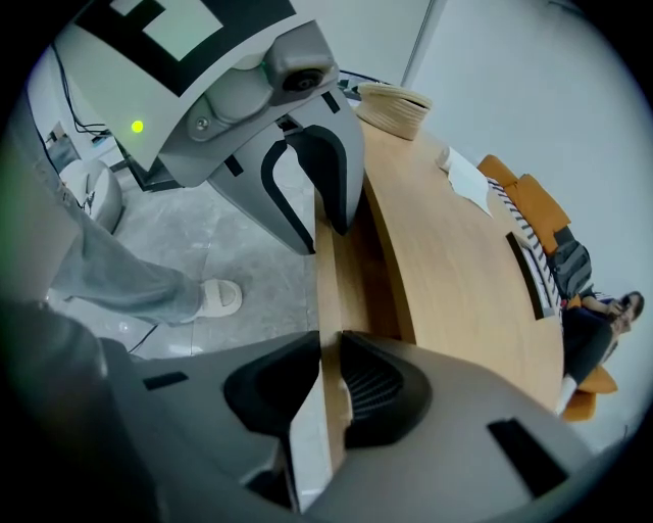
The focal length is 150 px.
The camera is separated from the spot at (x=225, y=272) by 50.5 centimetres.
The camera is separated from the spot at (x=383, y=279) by 20.7 centimetres.
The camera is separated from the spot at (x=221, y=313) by 42.7 centimetres.
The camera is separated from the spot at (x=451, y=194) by 18.9 centimetres.
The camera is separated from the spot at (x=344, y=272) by 20.3 centimetres.
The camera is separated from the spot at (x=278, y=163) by 89.7 centimetres.
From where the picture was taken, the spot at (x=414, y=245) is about 11.8 centimetres away.
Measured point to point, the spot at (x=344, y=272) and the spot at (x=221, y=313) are 47.1 centimetres apart.
